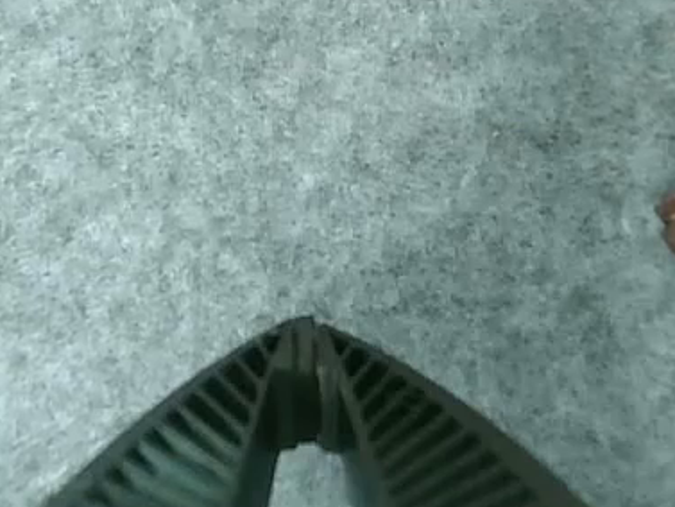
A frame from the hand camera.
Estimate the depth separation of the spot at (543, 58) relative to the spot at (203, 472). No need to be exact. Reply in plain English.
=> Around 0.07 m, I think.
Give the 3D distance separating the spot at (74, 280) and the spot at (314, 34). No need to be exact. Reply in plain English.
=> roughly 0.07 m
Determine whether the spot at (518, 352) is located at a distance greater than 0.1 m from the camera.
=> Yes.
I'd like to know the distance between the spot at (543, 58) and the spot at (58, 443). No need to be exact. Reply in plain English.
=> About 0.13 m.
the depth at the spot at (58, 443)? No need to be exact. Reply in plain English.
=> Approximately 0.16 m.
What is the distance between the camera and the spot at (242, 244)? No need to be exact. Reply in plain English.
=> I'd say 0.17 m.
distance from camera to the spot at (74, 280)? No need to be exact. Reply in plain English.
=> I'd estimate 0.17 m.
